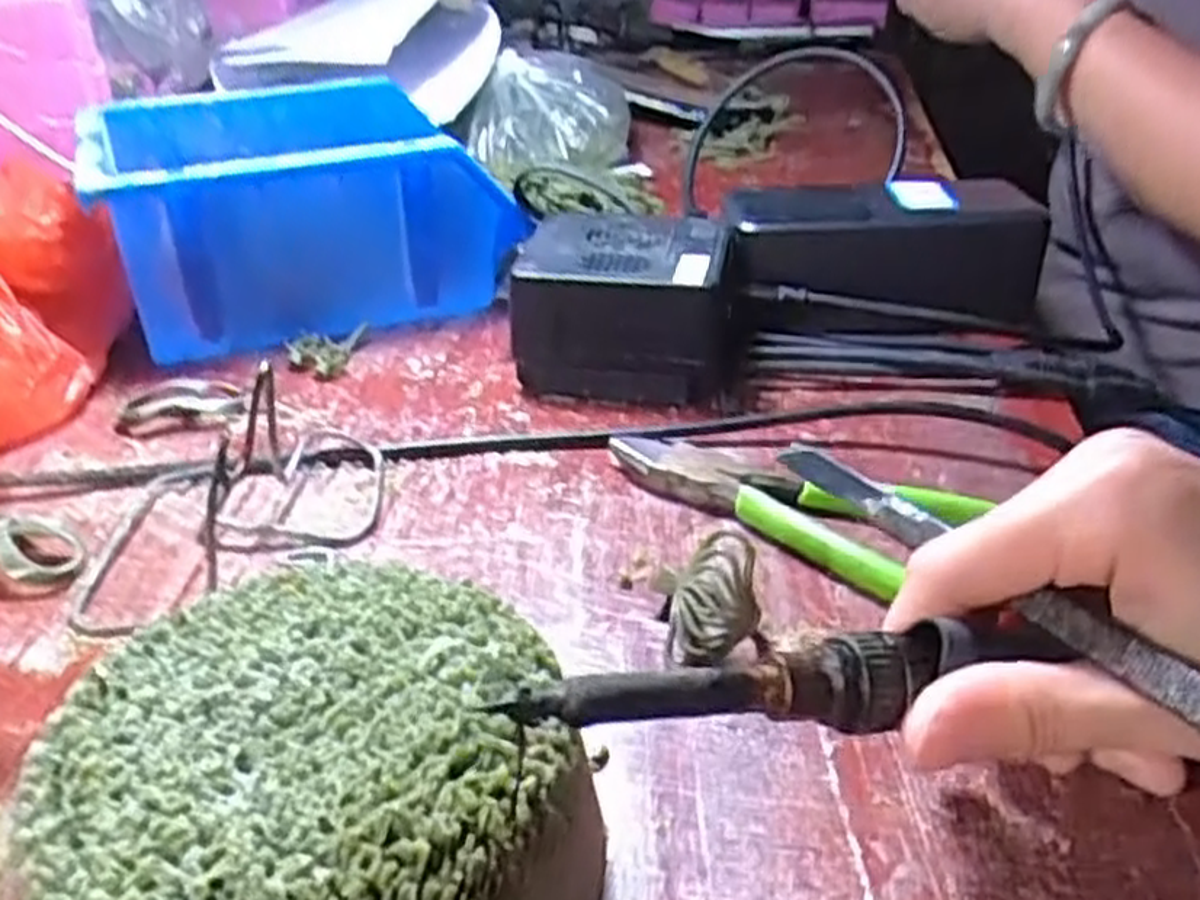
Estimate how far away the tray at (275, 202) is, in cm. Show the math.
Edges: (126, 276), (523, 211)
True span ≈ 17.4 cm
Apparent span = √((523 - 126)² + (276 - 211)²) = 402 px
Focal length ≈ 1050 px
Depth = focal length · true span / apparent span = 1050 · 17.4 / 402 = 45.4 cm
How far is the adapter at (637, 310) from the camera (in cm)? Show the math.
Edges: (509, 314), (739, 314)
True span ≈ 8.9 cm
Apparent span = 739 - 509 = 230 px
Depth = focal length · true span / apparent span = 1050 · 8.9 / 230 = 40.6 cm
